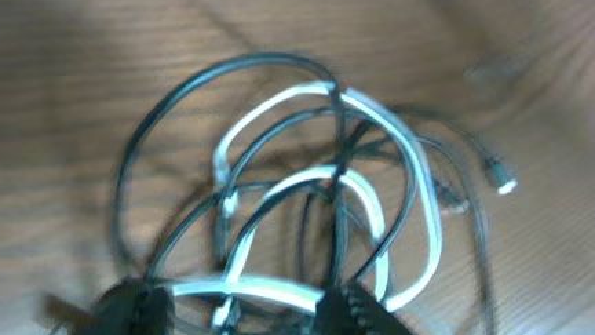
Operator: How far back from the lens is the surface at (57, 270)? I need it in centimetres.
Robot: roughly 18.2 centimetres
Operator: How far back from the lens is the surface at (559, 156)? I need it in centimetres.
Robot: roughly 42.2 centimetres
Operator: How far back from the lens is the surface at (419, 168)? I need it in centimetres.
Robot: roughly 31.3 centimetres
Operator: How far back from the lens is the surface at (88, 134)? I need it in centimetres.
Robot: roughly 19.8 centimetres
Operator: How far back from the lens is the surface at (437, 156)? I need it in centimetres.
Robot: roughly 33.1 centimetres
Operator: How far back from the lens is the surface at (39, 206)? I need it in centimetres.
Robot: roughly 18.2 centimetres
